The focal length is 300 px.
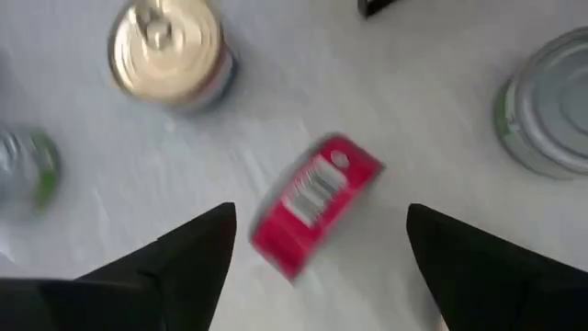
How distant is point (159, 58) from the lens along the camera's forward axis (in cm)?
21.0

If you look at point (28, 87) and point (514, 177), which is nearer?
point (514, 177)

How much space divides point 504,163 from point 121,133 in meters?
0.303

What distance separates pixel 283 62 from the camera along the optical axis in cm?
23.8

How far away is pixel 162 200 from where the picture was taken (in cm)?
24.6

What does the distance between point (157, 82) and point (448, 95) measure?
0.680 feet

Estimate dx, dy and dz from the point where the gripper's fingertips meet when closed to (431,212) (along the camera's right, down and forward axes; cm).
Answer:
(3.4, -0.5, -1.3)

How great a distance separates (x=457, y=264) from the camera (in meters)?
0.082

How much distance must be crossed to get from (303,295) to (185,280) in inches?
6.51

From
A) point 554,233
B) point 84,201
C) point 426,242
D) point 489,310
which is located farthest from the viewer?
point 84,201

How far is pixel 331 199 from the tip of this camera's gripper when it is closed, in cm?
2.4

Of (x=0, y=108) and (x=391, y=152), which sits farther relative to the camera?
(x=0, y=108)

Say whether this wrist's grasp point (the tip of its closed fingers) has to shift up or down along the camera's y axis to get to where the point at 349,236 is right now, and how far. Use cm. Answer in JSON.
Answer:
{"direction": "down", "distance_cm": 3.0}

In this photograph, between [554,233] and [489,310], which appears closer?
[489,310]

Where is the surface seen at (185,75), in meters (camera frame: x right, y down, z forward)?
(-0.077, -0.064, 0.204)

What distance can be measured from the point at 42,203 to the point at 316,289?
0.774 ft

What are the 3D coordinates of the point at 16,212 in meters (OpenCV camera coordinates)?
(-0.221, 0.035, 0.233)

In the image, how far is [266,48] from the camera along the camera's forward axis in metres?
0.242

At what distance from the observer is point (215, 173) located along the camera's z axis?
0.239 m

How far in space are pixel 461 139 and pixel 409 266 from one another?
96 mm

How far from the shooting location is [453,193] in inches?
8.11

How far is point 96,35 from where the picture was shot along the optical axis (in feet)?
0.902

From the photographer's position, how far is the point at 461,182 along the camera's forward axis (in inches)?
8.10

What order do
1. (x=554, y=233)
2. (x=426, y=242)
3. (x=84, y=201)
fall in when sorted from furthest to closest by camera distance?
(x=84, y=201)
(x=554, y=233)
(x=426, y=242)

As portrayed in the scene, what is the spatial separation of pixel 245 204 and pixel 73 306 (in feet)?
0.635

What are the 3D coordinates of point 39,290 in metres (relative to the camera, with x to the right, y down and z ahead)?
(-0.031, 0.015, 0.035)

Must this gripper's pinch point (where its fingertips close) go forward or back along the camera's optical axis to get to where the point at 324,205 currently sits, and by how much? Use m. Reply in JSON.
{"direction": "forward", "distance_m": 0.023}
